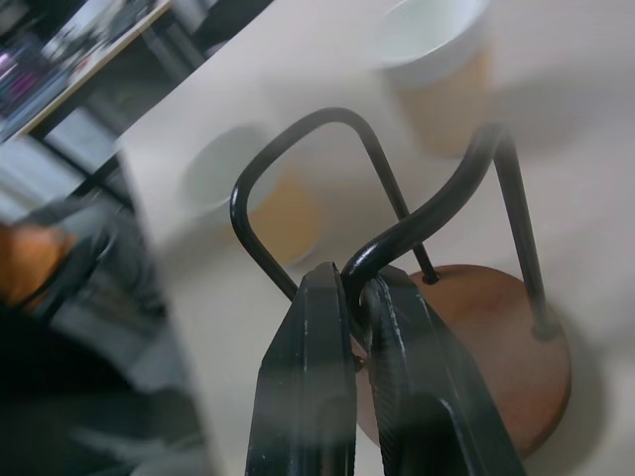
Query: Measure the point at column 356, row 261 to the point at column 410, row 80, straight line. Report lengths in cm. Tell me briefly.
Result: Looks like 18.2 centimetres.
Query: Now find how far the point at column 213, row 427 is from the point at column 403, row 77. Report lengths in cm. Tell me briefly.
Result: That's roughly 25.1 centimetres.
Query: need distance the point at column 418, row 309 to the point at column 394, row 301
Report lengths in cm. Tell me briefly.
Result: They're about 0.5 centimetres apart.
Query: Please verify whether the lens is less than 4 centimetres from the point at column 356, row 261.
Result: no
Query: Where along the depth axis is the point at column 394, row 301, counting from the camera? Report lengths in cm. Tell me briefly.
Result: 7.5 centimetres from the camera.
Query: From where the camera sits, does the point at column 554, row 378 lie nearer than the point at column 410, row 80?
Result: yes
